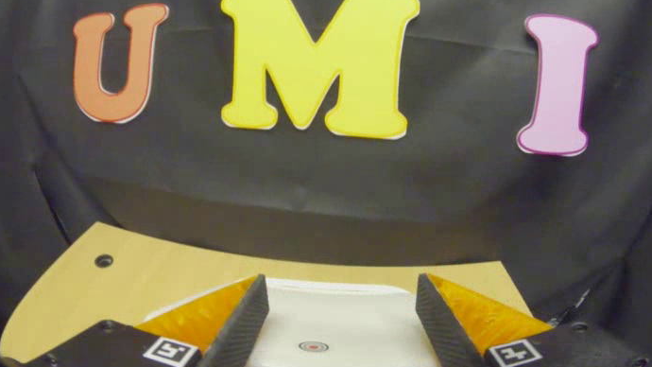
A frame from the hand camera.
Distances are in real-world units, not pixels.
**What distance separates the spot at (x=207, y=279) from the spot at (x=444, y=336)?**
Roughly 644 millimetres

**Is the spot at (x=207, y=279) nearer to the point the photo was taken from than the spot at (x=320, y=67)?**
No

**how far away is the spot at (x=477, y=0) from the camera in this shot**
Roughly 380 millimetres

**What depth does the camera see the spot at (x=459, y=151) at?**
Roughly 511 millimetres

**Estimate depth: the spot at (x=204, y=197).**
Roughly 629 millimetres

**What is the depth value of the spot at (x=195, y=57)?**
Roughly 498 millimetres

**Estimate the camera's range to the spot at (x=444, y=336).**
Roughly 103 millimetres

